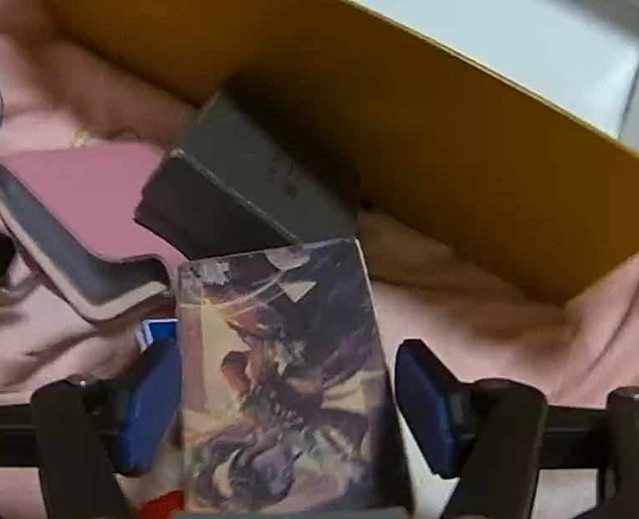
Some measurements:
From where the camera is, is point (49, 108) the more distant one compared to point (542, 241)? yes
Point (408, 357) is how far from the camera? It's 12 cm away.
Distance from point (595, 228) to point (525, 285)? Best guess: 6 cm.
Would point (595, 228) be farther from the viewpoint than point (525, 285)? no
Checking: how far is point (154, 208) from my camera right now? I'd estimate 20 cm.
